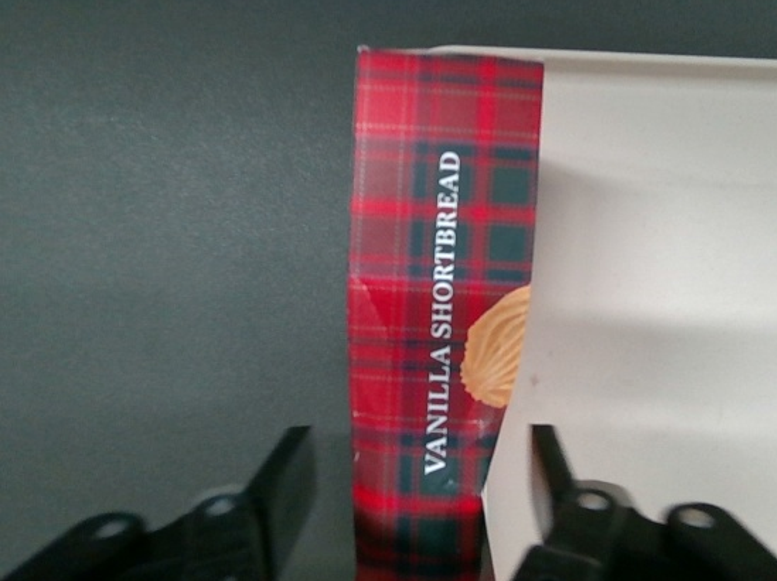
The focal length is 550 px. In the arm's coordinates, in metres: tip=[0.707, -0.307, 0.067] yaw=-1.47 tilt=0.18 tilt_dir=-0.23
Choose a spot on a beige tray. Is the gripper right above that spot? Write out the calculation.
Beige tray: pixel (708, 273)
Where the gripper would land: (416, 441)
Offset right in the image ~ 0.120 m
Offset up in the image ~ 0.048 m
Image right, in the arm's axes = (cos(yaw), sin(yaw)) = (cos(-1.47), sin(-1.47)) = (0.101, -0.995)
Image up, in the arm's axes = (-sin(yaw), cos(yaw)) = (0.995, 0.101)
Move = offset right * image right + offset up * image up = 0.120 * (0.101, -0.995) + 0.048 * (0.995, 0.101) = (0.060, -0.115) m
New position = tip + move = (0.707, -0.307) + (0.060, -0.115) = (0.767, -0.422) m
Distance to move = sqrt(0.060**2 + (-0.115)**2) = 0.130 m
Lined up (within 0.02 m)? 0.130 >= 0.02, so no
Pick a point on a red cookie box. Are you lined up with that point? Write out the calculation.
Red cookie box: pixel (432, 287)
Where the gripper would land: (416, 441)
Offset right in the image ~ 0.005 m
Offset up in the image ~ 0.047 m
Image right, in the arm's axes = (cos(yaw), sin(yaw)) = (cos(-1.47), sin(-1.47)) = (0.101, -0.995)
Image up, in the arm's axes = (-sin(yaw), cos(yaw)) = (0.995, 0.101)
Move = offset right * image right + offset up * image up = 0.005 * (0.101, -0.995) + 0.047 * (0.995, 0.101) = (0.047, 0.000) m
New position = tip + move = (0.707, -0.307) + (0.047, 0.000) = (0.754, -0.307) m
Distance to move = sqrt(0.047**2 + 0.000**2) = 0.047 m
Lined up (within 0.02 m)? 0.047 >= 0.02, so no
